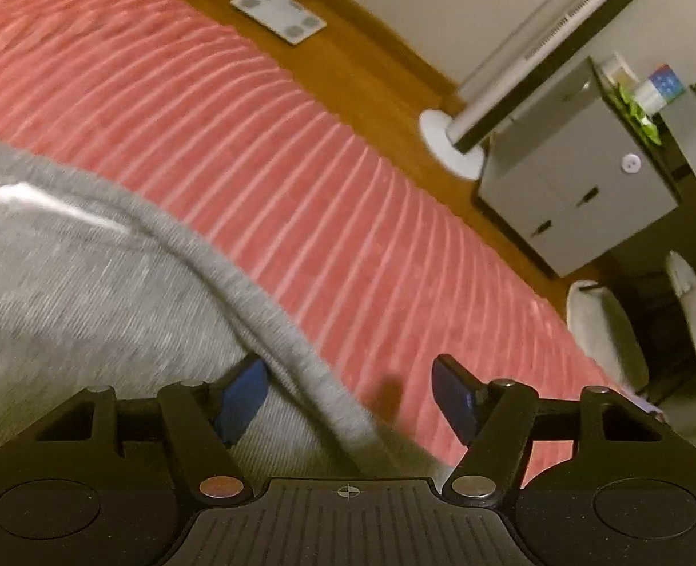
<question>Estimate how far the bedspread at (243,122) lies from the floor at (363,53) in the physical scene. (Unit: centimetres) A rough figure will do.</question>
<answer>Estimated: 125 centimetres.</answer>
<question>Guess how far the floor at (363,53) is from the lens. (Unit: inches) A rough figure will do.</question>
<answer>The floor at (363,53) sits about 50 inches away.</answer>
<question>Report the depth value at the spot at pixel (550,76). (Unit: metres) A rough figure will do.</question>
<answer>I'd say 1.01 metres.</answer>
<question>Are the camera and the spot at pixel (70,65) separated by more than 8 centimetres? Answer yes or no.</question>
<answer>yes</answer>
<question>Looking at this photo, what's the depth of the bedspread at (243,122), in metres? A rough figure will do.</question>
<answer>Looks like 0.20 metres.</answer>
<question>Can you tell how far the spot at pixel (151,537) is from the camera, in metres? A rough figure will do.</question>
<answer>Maybe 0.05 metres.</answer>
